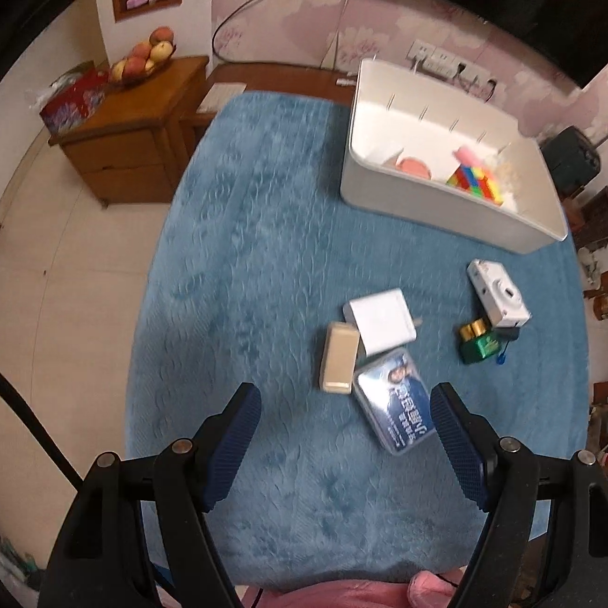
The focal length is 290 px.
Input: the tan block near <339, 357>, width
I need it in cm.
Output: 2.8 cm
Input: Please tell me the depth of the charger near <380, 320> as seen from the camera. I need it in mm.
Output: 262 mm
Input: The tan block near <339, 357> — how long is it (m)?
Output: 0.061 m
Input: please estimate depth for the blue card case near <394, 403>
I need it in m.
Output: 0.242 m
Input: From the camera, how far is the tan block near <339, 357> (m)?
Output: 0.237 m
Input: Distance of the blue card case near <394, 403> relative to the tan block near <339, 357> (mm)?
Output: 64 mm
